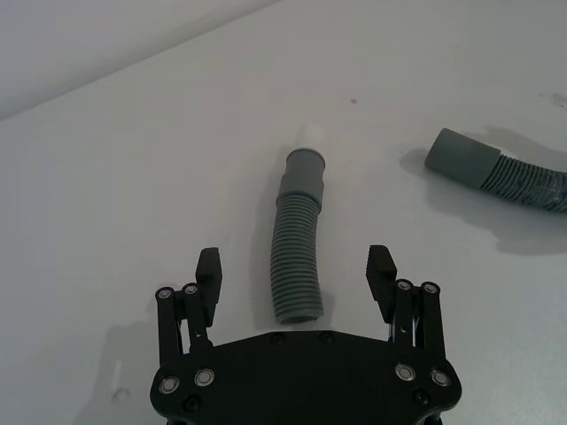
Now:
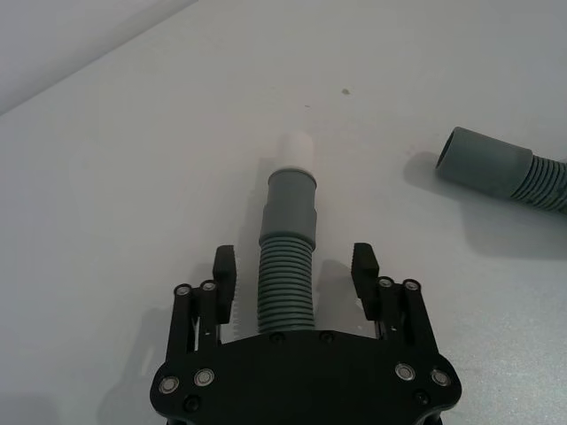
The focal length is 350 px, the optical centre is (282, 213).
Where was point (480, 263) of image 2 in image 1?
[451, 232]
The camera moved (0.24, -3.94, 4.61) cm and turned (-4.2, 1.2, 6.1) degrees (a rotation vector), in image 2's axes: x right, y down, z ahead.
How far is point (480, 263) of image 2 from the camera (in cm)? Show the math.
In image 1: (451, 232)
Lens distortion: small
Corrected for the turn = (451, 232) rotated by (4.2, -1.2, -6.1) degrees = (442, 189)
Parallax in y = 189 - 263 = -74 px
Pixels from centre = 189 - 213 = -24 px
Depth = (focal length * move down - pixels from centre * move ahead) / parallax = (350 * (-3.94) - (-24) * 4.61) / (-74) = (-1379 - (-110.64)) / (-74) = -1268.36 / (-74) = 17.1 cm
